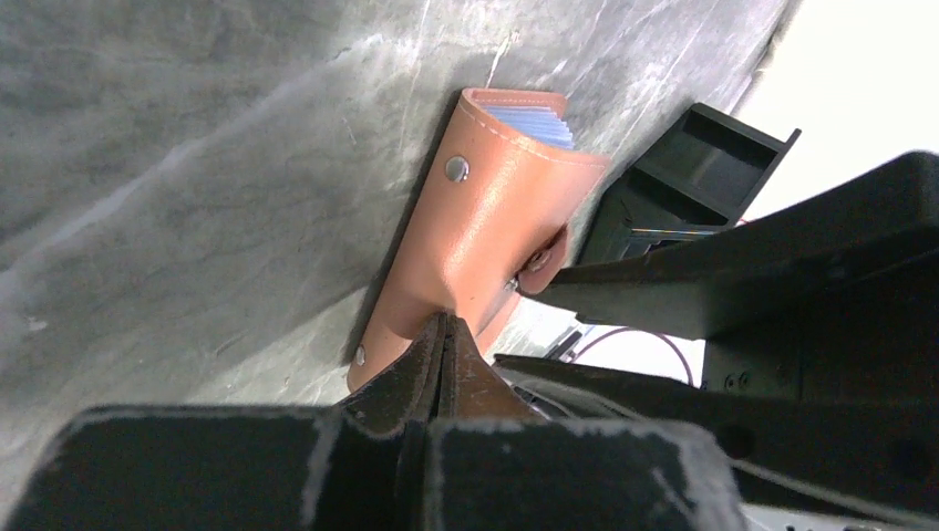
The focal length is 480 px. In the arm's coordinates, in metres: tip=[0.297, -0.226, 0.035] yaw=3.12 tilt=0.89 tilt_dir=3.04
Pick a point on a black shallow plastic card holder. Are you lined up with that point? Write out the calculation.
Black shallow plastic card holder: pixel (709, 166)
Where the gripper would land if it went straight down: (405, 292)
Offset right in the picture ≈ 0.260 m
Offset up in the picture ≈ -0.104 m (measured parallel to the ground, though from here the point appears above the landing spot)
Picture right, in the arm's axes = (cos(yaw), sin(yaw)) = (cos(3.12), sin(3.12)) = (-1.000, 0.022)
Picture up, in the arm's axes = (-sin(yaw), cos(yaw)) = (-0.022, -1.000)
Move = offset right × picture right + offset up × picture up = 0.260 × (-1.000, 0.022) + (-0.104) × (-0.022, -1.000) = (-0.258, 0.110) m
New position = tip + move = (0.297, -0.226) + (-0.258, 0.110) = (0.039, -0.116) m
Length of the move = √((-0.258)² + 0.110²) = 0.280 m
Lined up (within 0.02 m)? 0.280 ≥ 0.02, so no
